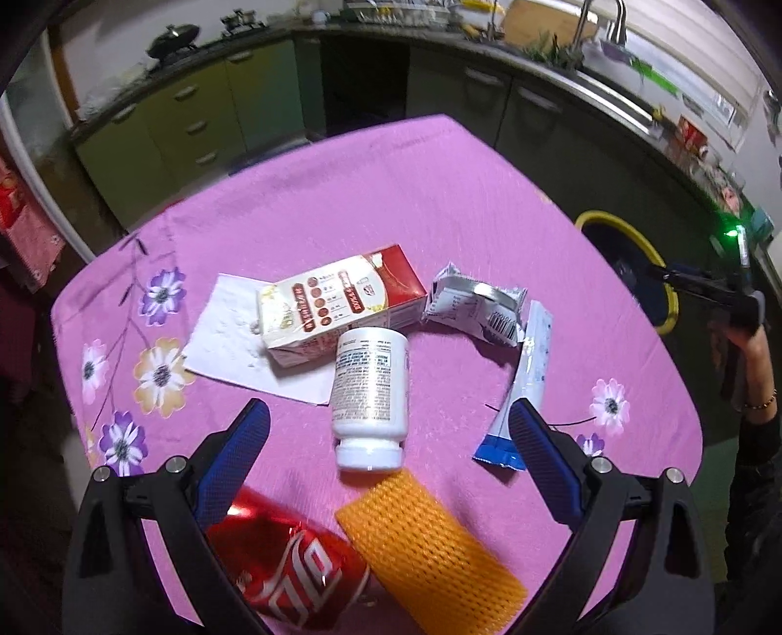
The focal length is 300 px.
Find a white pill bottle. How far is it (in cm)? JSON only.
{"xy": [371, 396], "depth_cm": 16.1}
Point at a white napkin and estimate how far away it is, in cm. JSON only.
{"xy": [229, 336], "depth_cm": 22.1}
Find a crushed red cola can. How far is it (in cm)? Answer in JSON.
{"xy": [289, 561], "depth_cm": 10.8}
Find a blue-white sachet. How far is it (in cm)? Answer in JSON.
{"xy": [530, 370], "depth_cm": 19.0}
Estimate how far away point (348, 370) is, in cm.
17.2
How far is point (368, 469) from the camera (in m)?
0.148
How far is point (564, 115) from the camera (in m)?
0.526
